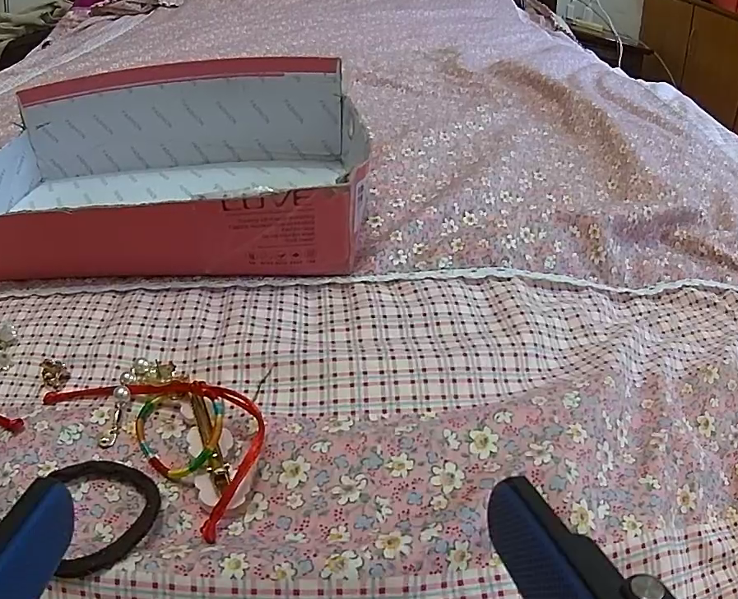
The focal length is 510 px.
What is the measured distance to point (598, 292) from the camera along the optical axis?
28.8cm

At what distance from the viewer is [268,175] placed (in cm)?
36.4

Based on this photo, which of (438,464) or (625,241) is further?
(625,241)

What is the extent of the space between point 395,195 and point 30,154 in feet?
1.023

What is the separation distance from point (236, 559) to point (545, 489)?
0.105 m

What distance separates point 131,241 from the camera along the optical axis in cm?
24.3

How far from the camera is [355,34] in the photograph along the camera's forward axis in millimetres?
879

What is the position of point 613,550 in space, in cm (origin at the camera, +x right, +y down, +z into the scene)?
(8.7, 8.1, 14.3)

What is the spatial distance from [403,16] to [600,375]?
1147 mm

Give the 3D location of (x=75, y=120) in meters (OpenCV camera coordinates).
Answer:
(-0.236, -0.156, 0.350)

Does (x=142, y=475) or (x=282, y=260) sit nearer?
(x=142, y=475)

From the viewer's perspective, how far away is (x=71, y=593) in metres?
0.119

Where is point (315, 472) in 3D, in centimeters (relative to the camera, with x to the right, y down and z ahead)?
(-1.8, 6.1, 17.1)

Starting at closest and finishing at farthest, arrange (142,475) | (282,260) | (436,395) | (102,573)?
(102,573)
(142,475)
(436,395)
(282,260)

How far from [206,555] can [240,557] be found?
1.1 centimetres

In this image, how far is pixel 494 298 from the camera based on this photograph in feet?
0.860

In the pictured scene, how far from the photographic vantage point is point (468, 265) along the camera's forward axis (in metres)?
0.279

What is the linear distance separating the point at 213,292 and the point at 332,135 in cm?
18.4

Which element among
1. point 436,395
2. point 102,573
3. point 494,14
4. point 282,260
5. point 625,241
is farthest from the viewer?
point 494,14

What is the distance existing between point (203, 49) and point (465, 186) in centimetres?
71.3

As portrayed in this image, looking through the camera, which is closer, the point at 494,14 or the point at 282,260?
the point at 282,260

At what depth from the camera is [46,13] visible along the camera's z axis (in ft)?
4.585

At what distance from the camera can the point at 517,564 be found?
91 mm
